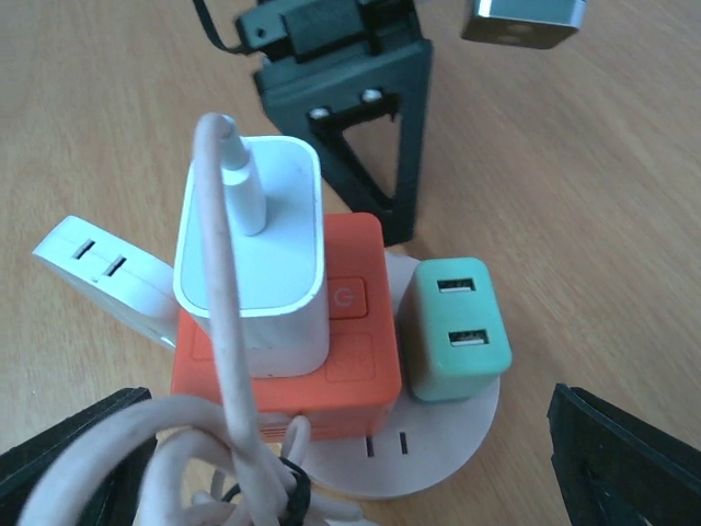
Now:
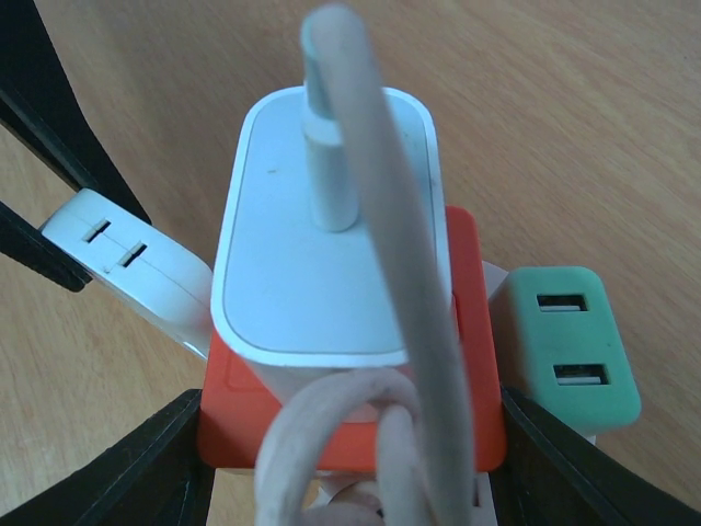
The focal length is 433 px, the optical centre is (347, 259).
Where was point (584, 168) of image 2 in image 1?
[608, 198]
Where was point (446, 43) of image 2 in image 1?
[507, 71]
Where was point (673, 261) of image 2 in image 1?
[669, 288]
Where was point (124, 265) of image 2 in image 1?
moved
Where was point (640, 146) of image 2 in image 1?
[662, 188]
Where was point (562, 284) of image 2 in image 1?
moved
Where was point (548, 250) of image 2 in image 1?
[562, 259]
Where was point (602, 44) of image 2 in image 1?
[648, 94]
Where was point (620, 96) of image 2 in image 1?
[654, 143]
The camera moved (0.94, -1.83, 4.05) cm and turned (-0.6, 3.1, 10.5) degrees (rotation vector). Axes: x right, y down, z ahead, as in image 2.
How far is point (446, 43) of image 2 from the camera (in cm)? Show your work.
In image 1: (507, 71)
Lens distortion: small
With the camera's turn undone = (507, 71) rotated by (0.6, -3.1, -10.5) degrees = (445, 45)
Disparity in y = 45 - 43 = 2 px, too small to triangulate
Depth by eye ≈ 27.9 cm
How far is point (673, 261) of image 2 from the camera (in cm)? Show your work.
In image 1: (669, 288)
Lens distortion: small
With the camera's turn undone = (669, 288) rotated by (0.6, -3.1, -10.5) degrees = (634, 228)
Disparity in x = 634 - 673 = -39 px
Pixels from centre = 634 - 347 = 287 px
Depth = (focal length * move right - pixels from centre * move ahead) / disparity = (433 * 0.94 - 287 * 4.05) / (-39) = (407.02 - 1162.35) / (-39) = -755.33 / (-39) = 19.4 cm
